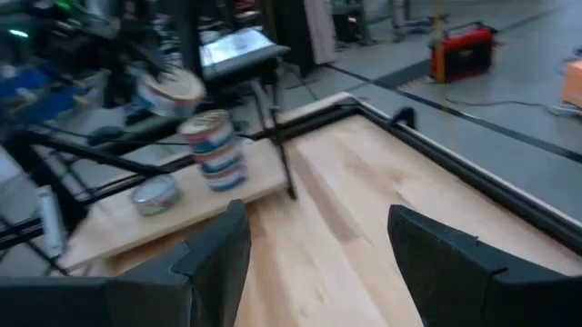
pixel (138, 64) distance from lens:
44 centimetres.
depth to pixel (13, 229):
68 centimetres.
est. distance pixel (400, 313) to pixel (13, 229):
85 centimetres.
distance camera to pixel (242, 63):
98 centimetres.
